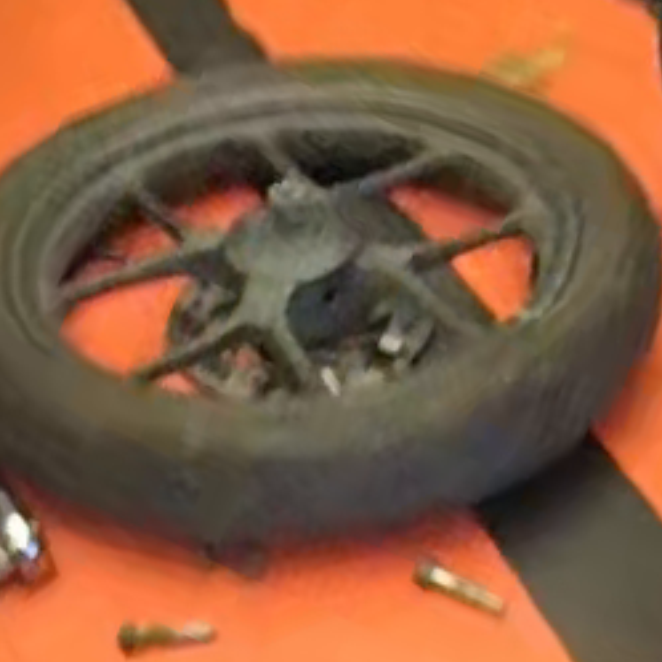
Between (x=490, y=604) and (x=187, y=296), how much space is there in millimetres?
352

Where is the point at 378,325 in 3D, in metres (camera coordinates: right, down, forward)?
(0.034, -0.003, 1.070)

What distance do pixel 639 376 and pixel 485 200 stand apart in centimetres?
23.4

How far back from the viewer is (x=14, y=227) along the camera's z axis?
1032mm

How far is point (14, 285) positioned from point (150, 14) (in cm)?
79.9

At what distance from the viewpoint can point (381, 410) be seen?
2.746 feet

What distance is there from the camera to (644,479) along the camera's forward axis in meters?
0.891

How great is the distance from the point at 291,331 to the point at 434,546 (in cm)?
19.4

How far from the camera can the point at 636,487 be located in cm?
88.7

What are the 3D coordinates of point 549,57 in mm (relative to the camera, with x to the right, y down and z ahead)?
(212, -266, 1471)

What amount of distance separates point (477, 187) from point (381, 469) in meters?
0.352

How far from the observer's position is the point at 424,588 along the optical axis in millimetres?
851

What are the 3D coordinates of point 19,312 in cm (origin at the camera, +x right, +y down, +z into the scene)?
(-21.0, -1.2, 100.1)

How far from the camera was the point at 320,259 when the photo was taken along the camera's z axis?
1.003 m

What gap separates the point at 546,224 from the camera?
3.328ft

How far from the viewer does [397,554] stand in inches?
34.27

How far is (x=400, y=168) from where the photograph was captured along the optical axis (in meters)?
1.145

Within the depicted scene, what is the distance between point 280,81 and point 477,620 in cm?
50.0
